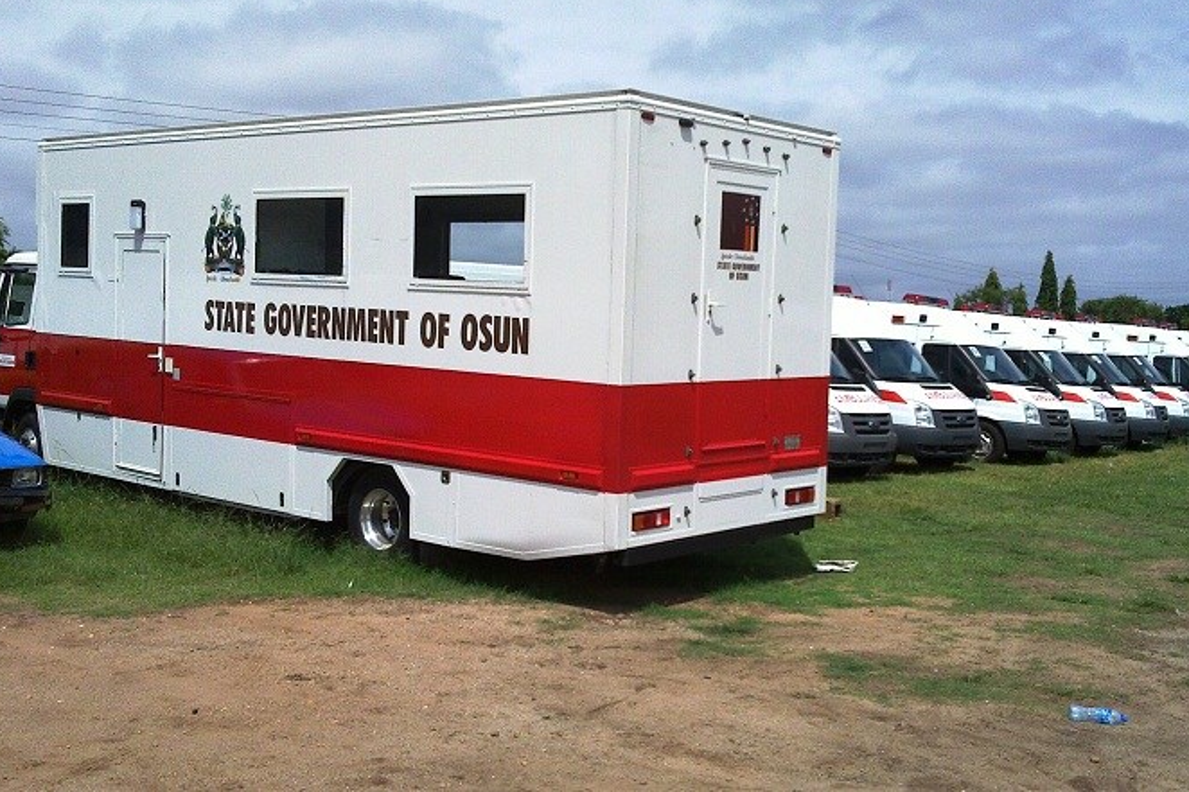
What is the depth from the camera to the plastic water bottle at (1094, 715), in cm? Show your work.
Edge pixels: (1067, 712), (1128, 718)
Physical size across the view ≈ 33.4 cm
Apparent size = sqrt((1128 - 1067)^2 + (718 - 712)^2) = 61 px
Focal length ≈ 1380 px
Depth = focal length * physical size / apparent size = 1380 * 33.4 / 61 = 755.6 cm
